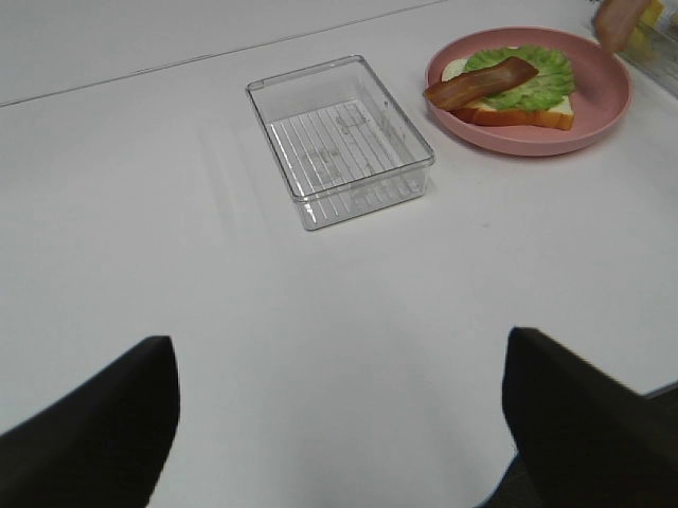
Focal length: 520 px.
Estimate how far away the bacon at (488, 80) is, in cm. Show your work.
True span ≈ 11.3 cm
Endpoints: (431, 101), (530, 65)
Span in pixels = √((530 - 431)² + (101 - 65)²) = 105 px
Depth = focal length × true span / span in pixels = 520 × 11.3 / 105 = 56.0 cm
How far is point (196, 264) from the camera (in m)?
0.46
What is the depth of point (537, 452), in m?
0.10
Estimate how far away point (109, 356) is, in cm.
40.4
